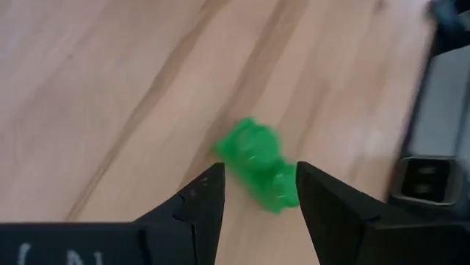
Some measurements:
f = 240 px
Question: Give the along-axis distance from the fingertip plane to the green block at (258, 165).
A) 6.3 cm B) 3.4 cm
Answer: B) 3.4 cm

